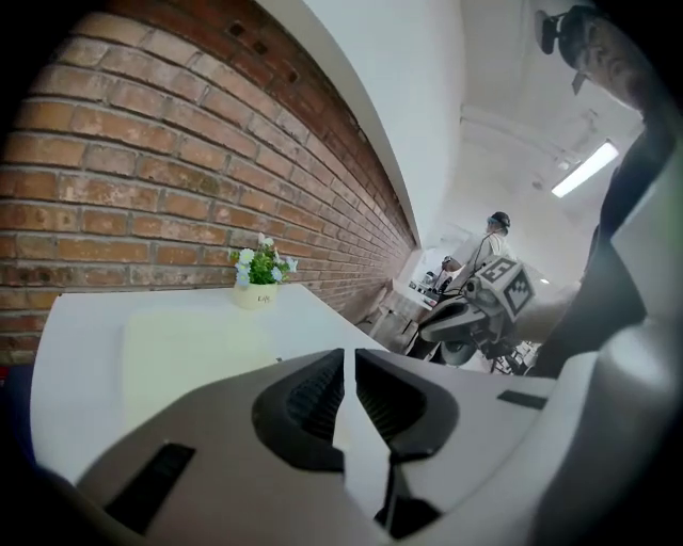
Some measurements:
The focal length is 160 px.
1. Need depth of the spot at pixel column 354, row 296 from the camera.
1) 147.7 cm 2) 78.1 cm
1) 147.7 cm
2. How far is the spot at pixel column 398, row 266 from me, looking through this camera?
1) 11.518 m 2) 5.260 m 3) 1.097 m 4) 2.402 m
4) 2.402 m
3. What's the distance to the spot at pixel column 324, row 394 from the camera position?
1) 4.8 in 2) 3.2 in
2) 3.2 in
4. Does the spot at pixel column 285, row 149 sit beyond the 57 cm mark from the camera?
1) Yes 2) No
2) No
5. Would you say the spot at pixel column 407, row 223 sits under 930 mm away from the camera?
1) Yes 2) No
2) No
